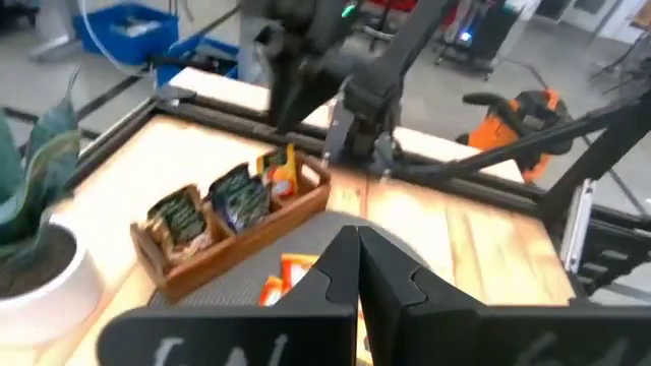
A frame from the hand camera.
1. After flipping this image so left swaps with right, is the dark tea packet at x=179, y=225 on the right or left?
right
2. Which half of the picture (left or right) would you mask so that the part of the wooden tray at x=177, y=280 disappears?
left
